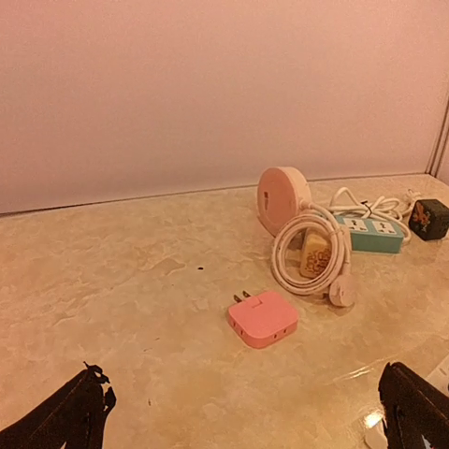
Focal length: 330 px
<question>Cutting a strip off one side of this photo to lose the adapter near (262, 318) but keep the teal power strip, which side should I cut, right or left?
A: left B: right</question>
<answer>A: left</answer>
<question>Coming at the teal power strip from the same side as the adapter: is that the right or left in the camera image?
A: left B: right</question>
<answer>A: left</answer>
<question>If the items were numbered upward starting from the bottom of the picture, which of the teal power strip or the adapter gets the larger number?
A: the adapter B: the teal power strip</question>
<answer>B: the teal power strip</answer>
